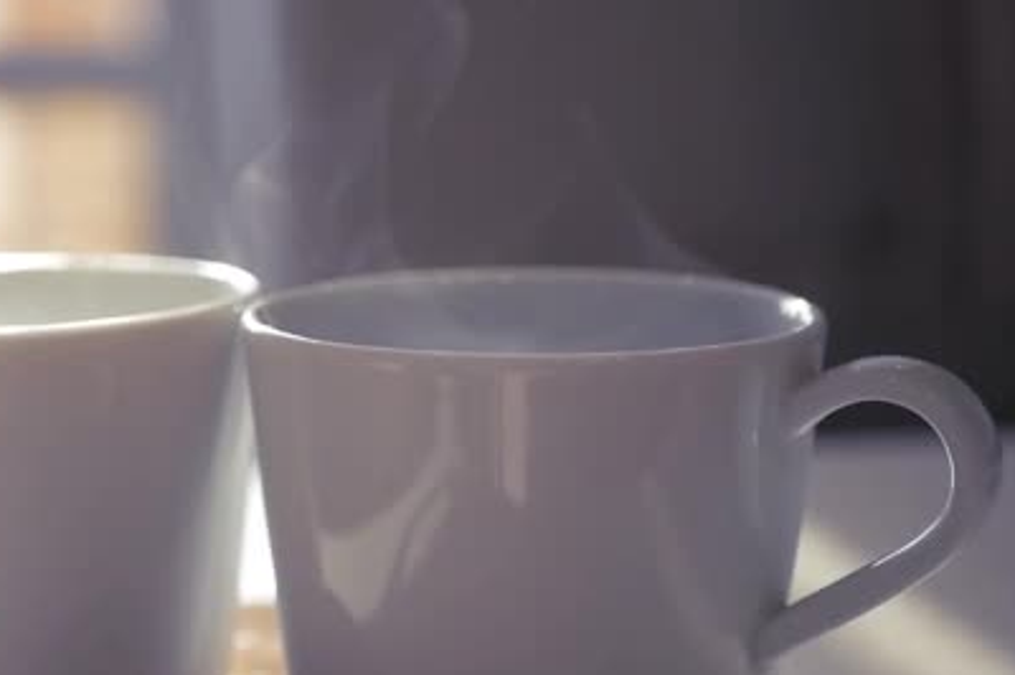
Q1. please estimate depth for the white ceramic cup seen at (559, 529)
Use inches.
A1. ~16.8 in.

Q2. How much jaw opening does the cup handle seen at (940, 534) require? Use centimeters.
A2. ~3.3 cm.

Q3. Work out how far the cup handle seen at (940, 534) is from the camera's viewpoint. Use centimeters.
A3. ~43.6 cm.

